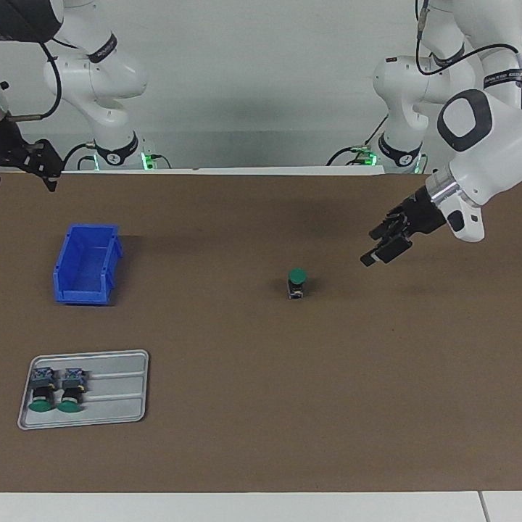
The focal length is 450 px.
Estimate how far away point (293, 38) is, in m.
1.568
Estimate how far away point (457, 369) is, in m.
0.920
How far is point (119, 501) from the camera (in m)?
0.773
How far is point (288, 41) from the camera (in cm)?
157.8
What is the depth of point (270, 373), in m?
0.910
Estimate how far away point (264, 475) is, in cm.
79.7
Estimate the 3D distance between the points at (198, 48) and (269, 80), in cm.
28.7
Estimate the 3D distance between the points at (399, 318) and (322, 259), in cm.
22.5
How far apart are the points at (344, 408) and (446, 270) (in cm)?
42.8
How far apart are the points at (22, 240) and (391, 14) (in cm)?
136.0
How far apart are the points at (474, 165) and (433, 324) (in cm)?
41.6
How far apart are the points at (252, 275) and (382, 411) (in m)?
0.404
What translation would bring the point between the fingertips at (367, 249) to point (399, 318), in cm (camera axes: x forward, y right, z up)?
12.6, 10.2, -14.9
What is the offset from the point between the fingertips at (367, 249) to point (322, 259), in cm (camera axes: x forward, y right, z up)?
21.9, -5.5, -1.7
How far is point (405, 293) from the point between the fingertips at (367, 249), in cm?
22.8
